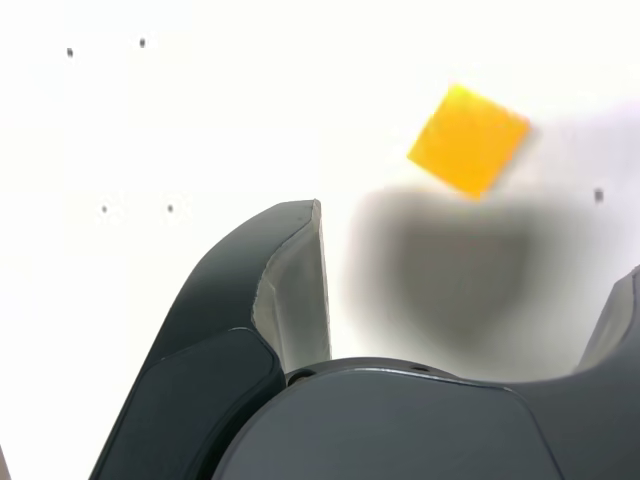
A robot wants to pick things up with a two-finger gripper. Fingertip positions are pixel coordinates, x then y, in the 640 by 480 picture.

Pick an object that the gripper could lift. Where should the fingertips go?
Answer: [[407, 110], [514, 169]]

